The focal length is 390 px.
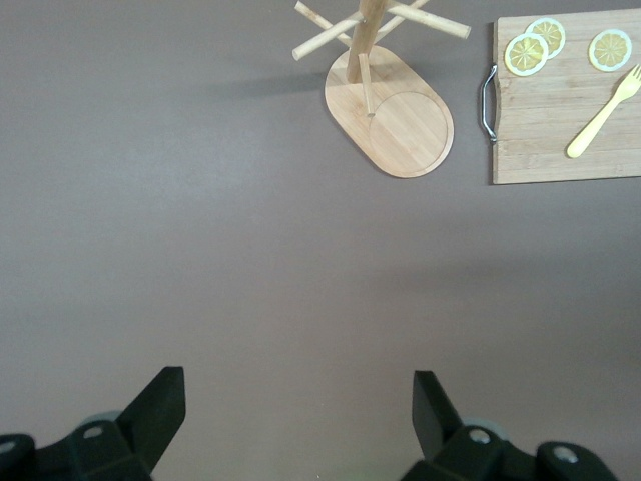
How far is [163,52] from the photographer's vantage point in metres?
0.58

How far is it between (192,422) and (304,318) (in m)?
0.27

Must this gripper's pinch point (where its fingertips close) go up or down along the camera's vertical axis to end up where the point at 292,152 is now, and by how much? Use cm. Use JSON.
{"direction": "up", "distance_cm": 20.4}

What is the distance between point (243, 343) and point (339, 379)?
17.0cm

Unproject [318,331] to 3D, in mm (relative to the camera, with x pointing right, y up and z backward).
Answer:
(-8, -142, -639)

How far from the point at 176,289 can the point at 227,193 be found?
177 mm

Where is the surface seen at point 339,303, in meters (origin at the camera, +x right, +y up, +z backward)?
(0.025, -0.095, -0.633)

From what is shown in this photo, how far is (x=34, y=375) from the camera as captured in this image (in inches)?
25.56

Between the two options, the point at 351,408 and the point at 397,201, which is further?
the point at 351,408

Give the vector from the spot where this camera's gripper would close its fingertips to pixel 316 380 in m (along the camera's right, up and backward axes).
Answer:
(-0.001, -0.165, -0.487)

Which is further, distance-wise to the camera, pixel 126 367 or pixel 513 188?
pixel 126 367

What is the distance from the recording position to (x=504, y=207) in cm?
61.2

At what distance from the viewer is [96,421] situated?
11.5 cm

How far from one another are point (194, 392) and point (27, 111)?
51.5 cm

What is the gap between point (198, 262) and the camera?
62.3 cm

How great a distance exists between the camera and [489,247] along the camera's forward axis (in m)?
0.62

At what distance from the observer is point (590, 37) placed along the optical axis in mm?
559

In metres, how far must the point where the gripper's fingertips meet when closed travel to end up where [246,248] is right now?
0.47

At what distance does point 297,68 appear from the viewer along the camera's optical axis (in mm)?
582

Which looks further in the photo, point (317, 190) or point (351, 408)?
point (351, 408)

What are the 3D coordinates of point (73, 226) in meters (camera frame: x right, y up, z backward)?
(-0.399, 0.029, -0.614)

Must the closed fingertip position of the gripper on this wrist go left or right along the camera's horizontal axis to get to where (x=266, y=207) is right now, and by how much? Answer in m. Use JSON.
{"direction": "left", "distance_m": 0.079}

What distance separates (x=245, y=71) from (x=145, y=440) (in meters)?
0.57

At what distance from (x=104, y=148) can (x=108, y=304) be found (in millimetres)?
249

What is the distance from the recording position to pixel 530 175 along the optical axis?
1.930ft
